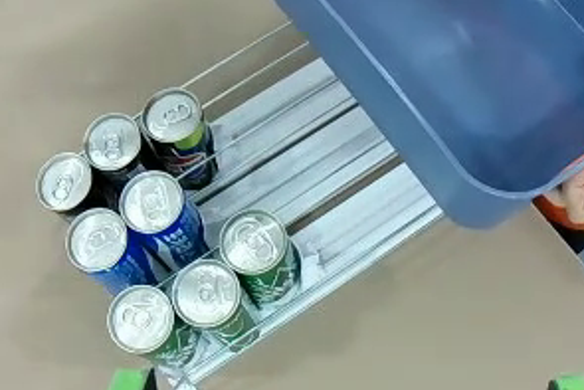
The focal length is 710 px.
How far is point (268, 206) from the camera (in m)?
0.69
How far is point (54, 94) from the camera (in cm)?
74.3
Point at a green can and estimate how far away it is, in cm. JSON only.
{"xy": [145, 323], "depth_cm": 51.0}
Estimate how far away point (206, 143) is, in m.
0.63
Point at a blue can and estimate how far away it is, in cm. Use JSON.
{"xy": [157, 212], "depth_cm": 54.1}
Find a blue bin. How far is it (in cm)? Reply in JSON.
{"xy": [474, 10], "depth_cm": 52.4}
